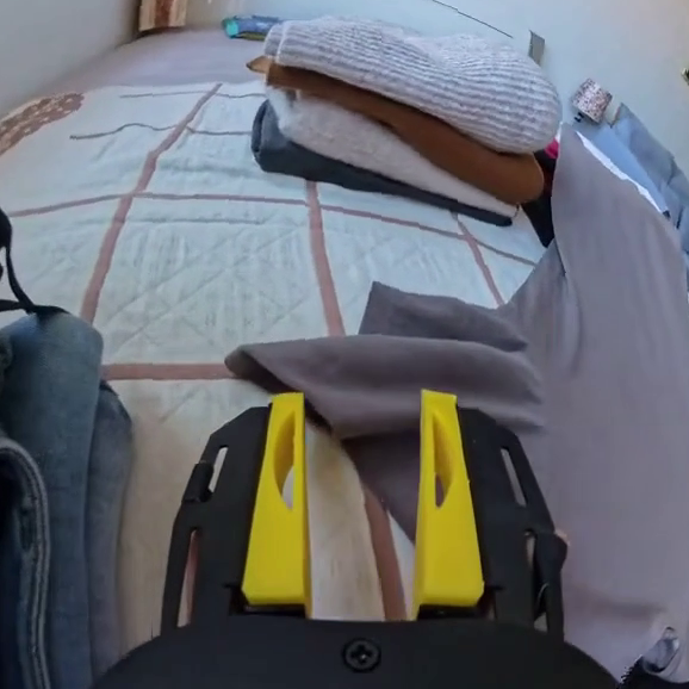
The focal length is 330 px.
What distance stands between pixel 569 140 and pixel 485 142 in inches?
13.19

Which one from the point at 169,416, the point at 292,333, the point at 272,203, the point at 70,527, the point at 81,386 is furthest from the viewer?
the point at 272,203

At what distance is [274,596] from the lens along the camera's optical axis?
0.178ft

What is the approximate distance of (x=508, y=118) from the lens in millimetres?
338

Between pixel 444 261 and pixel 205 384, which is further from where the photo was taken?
pixel 444 261

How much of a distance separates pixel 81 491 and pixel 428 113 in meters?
0.461

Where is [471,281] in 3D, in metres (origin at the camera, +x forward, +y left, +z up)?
(0.386, -0.152, 0.078)

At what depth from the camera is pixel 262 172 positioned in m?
0.407

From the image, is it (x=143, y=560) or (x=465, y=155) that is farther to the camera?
(x=465, y=155)

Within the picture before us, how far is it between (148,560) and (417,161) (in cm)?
49.1

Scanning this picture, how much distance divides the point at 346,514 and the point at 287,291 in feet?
0.641

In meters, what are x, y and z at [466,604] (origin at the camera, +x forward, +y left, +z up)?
(0.053, -0.026, -0.053)

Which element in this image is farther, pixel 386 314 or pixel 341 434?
pixel 386 314

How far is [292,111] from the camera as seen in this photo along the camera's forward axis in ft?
1.142

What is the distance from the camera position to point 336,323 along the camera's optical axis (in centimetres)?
29.2

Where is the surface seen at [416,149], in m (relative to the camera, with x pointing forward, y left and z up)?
(0.386, -0.089, 0.249)

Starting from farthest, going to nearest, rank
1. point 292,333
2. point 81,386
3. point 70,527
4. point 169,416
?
1. point 292,333
2. point 169,416
3. point 81,386
4. point 70,527

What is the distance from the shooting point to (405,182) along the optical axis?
436 millimetres

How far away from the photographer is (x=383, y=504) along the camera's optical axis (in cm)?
20.5

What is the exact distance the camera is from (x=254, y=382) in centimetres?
24.2

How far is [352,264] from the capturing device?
0.344 metres

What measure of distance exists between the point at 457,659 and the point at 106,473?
18.2cm

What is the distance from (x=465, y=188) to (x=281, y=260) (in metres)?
0.299
